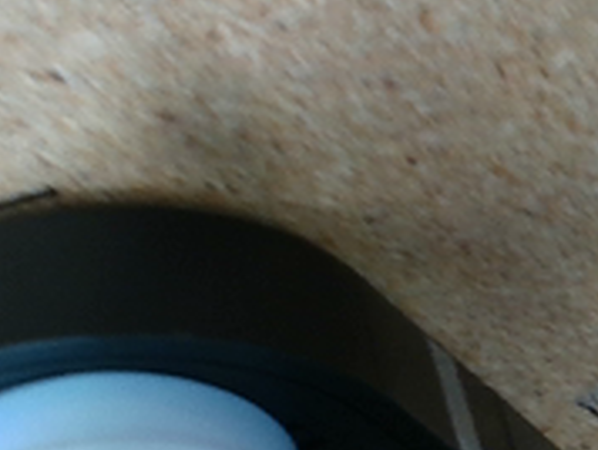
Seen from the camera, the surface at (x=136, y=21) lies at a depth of 14.1 cm.
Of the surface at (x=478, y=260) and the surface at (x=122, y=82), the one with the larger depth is the surface at (x=478, y=260).
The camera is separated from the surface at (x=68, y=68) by 14.5 cm.
